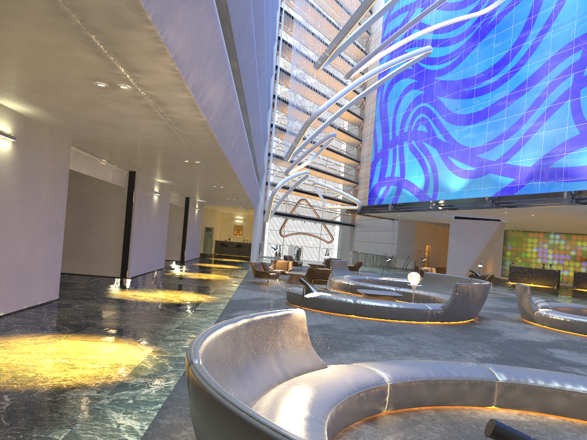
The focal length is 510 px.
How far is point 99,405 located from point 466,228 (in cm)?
3243

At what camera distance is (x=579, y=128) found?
23.6 metres

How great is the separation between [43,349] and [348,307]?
681 centimetres

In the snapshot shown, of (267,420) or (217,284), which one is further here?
(217,284)

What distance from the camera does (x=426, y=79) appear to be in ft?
118

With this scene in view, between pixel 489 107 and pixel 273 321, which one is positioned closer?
pixel 273 321

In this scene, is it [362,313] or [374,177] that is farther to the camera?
[374,177]

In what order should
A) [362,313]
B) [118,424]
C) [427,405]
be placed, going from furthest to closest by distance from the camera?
[362,313] → [427,405] → [118,424]

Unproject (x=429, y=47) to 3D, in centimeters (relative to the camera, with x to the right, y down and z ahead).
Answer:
(722, -1005, 2693)

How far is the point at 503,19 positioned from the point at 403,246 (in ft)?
74.6

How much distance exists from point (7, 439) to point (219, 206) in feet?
101

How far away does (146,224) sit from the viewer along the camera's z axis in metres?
17.9

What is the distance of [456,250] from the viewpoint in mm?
34337

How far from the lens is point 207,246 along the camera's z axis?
38.9 meters

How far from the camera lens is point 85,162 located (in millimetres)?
12640

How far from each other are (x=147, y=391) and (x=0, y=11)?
12.5 ft

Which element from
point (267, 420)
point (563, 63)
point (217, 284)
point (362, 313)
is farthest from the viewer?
point (563, 63)

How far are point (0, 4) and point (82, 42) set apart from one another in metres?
0.82

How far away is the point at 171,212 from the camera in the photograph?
27009 millimetres

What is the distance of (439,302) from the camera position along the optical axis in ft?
47.5

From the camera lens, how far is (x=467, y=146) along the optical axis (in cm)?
3104

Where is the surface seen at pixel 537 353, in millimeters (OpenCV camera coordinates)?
(4405, 2093, 9175)

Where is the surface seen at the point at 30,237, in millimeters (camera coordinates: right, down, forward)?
(-4832, 2, 9340)
